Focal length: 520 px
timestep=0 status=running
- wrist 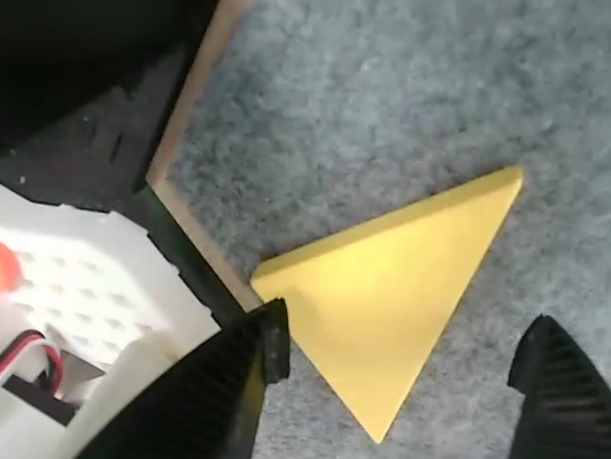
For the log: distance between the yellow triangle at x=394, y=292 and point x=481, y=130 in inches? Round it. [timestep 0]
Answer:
About 2in.
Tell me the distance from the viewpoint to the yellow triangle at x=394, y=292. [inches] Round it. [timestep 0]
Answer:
About 5in.
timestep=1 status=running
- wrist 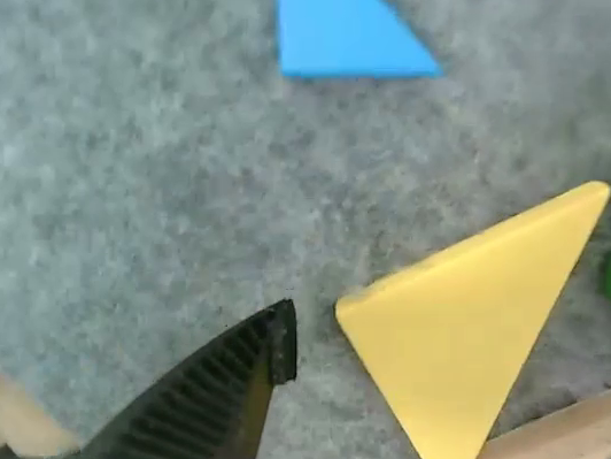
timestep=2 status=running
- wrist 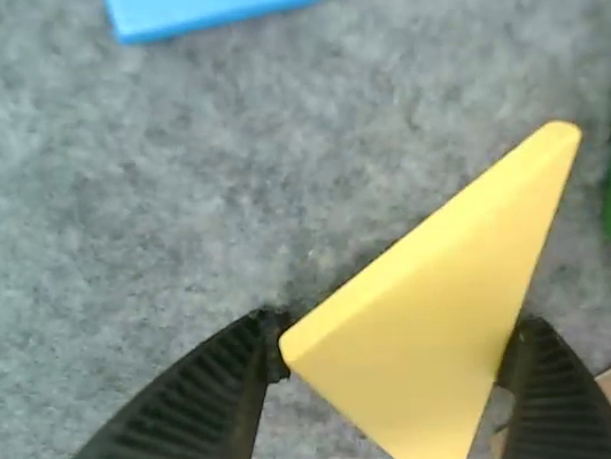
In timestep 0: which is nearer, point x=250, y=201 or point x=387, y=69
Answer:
Point x=387, y=69.
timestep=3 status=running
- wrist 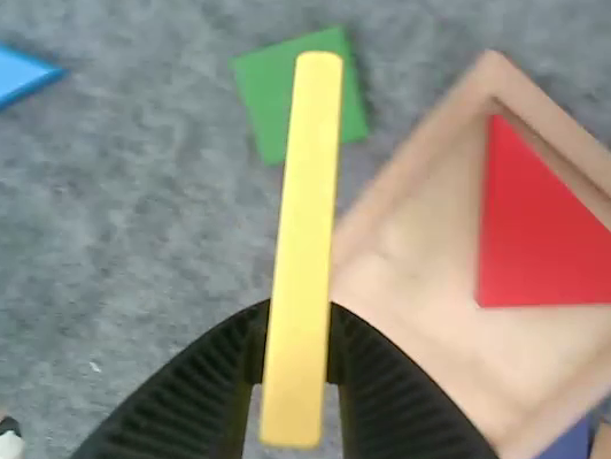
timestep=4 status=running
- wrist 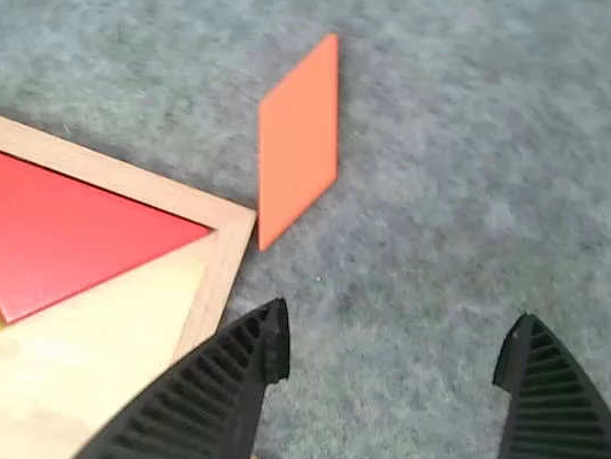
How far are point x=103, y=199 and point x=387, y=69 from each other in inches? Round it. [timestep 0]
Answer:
About 3in.
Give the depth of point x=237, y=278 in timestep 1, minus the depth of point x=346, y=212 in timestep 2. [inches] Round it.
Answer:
1in.
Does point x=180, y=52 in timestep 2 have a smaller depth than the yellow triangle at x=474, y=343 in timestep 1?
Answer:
Yes.
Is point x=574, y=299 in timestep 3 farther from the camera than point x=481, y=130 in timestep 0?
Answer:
Yes.
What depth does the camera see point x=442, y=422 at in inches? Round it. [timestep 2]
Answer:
About 5in.
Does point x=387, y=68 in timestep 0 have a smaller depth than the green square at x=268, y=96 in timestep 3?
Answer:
Yes.
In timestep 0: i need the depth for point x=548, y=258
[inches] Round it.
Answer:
About 5in.
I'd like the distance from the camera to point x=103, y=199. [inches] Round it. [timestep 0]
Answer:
About 6in.
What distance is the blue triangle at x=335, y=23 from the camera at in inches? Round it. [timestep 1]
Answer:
About 4in.
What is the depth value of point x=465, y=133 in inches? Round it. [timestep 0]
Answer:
About 4in.
